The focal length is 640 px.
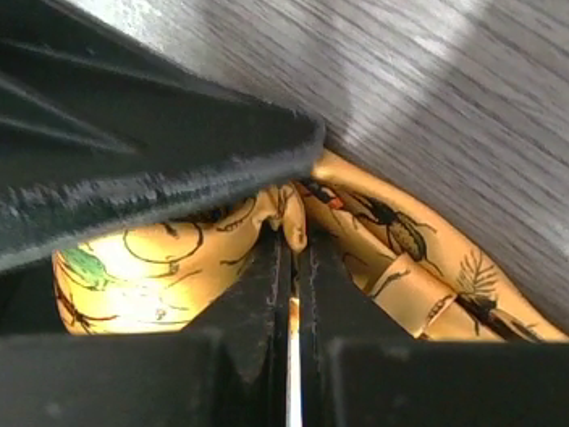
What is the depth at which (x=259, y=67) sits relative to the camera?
0.428ft

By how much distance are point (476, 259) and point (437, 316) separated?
0.013m

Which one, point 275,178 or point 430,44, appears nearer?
point 430,44

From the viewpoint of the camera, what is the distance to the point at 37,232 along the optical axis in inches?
4.17

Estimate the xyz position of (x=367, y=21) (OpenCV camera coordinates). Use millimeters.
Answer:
(14, -33, 106)

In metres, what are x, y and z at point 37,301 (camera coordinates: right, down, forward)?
(-0.055, 0.020, 0.146)

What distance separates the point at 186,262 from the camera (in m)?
0.127

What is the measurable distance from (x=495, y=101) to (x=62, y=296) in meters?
0.098

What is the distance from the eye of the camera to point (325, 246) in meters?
0.131

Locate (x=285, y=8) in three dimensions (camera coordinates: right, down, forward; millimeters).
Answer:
(0, -38, 116)

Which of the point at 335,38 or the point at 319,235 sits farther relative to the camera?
the point at 319,235

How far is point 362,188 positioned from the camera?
127mm

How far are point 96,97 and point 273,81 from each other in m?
0.036

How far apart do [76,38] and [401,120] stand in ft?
0.216

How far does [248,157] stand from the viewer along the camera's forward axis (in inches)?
4.71

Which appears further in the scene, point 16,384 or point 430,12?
point 430,12

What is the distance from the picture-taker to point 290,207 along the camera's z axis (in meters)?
0.134

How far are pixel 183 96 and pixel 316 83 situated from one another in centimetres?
2.7

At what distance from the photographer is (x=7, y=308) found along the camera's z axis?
145 mm

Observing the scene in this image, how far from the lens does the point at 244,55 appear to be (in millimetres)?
131

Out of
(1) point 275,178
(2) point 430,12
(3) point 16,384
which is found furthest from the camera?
(1) point 275,178

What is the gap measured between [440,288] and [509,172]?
0.096 ft

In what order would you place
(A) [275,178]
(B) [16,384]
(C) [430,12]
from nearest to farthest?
1. (B) [16,384]
2. (C) [430,12]
3. (A) [275,178]
